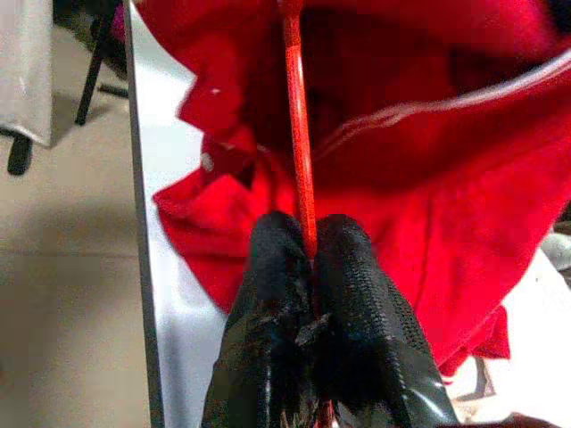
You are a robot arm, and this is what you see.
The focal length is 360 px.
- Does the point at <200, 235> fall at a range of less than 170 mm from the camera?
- No.
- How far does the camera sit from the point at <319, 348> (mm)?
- Roughly 62 mm.
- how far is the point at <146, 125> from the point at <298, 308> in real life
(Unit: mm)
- Roughly 240 mm.
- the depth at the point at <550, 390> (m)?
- Roughly 0.267 m.
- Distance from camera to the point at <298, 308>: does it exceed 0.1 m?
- No.
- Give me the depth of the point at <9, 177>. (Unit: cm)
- Roughly 85.0 cm.
